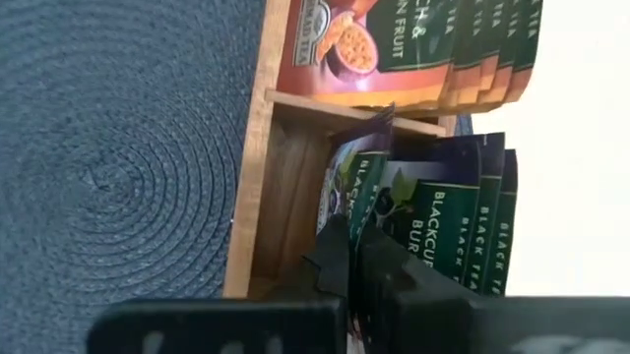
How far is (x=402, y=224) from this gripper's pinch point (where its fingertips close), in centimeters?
2.1

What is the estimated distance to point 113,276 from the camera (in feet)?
0.462

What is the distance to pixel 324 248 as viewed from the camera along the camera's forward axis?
75 millimetres

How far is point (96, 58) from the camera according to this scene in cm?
13.7

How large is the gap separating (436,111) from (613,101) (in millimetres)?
175

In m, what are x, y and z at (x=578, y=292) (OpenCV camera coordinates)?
(0.169, 0.075, 0.203)

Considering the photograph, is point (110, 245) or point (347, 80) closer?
point (347, 80)

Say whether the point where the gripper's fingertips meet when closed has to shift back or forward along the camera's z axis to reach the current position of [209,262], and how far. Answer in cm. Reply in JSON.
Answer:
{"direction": "forward", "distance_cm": 4.1}

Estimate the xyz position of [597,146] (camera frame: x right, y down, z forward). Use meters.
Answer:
(0.180, -0.019, 0.202)

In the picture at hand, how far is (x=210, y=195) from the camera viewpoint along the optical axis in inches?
5.88

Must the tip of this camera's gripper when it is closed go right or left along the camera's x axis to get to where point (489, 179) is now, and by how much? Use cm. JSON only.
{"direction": "right", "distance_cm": 4.5}

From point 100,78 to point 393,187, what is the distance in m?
0.132

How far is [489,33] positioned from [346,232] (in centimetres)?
8.1

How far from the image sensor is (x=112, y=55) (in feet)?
0.453

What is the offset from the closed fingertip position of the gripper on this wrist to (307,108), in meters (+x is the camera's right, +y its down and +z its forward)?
(-0.013, -0.042, 0.004)

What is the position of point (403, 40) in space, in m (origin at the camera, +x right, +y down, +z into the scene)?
(0.031, -0.048, 0.113)

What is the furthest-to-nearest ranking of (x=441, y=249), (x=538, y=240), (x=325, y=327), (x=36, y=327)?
(x=538, y=240) > (x=36, y=327) > (x=441, y=249) > (x=325, y=327)

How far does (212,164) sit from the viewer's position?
0.150 meters

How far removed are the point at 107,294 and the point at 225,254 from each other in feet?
0.175

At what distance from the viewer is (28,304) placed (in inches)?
5.25

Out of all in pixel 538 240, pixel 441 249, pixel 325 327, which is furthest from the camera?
pixel 538 240

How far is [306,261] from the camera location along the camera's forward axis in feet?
0.229

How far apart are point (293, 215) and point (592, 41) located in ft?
0.707

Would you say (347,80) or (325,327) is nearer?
(325,327)

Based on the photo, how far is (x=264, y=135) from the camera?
0.353 ft

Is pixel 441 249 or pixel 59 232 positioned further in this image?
pixel 59 232

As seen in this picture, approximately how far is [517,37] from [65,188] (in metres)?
0.182
